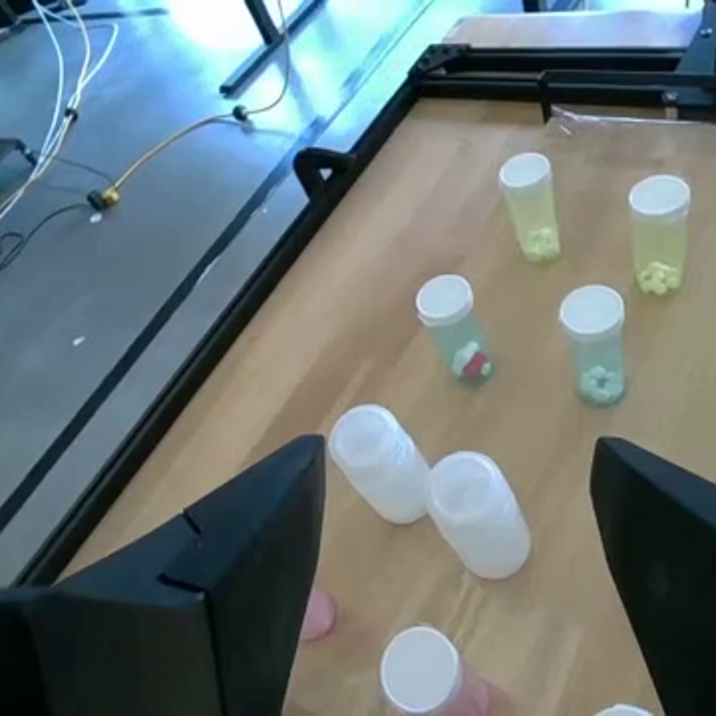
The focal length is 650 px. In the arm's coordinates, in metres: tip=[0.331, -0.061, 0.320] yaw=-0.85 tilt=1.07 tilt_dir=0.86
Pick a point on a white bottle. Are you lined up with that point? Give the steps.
White bottle: at (378, 458)
Going straight down, the gripper lands: below the image
Error right in the image: about -0.053 m
Error up in the image: about 0.087 m
Image right, in the arm's axes = (cos(yaw), sin(yaw)) = (cos(-0.85), sin(-0.85)) = (0.660, -0.751)
Image up, in the arm's axes = (-sin(yaw), cos(yaw)) = (0.751, 0.660)
Move = error right * image right + error up * image up = -0.053 * (0.660, -0.751) + 0.087 * (0.751, 0.660) = (0.030, 0.097) m
New position = tip + move = (0.331, -0.061) + (0.030, 0.097) = (0.361, 0.036) m
Length of the move = sqrt(0.030^2 + 0.097^2) = 0.102 m
Lined up (within 0.02 m)? 0.102 >= 0.02, so no
